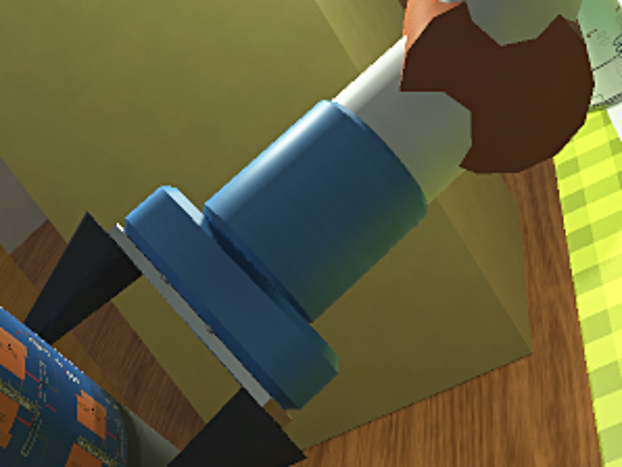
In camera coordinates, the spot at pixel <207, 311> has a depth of 49 cm.
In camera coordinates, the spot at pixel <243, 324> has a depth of 48 cm.
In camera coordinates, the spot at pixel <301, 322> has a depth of 47 cm.
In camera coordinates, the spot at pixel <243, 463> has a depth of 46 cm.
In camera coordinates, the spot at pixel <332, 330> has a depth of 207 cm.
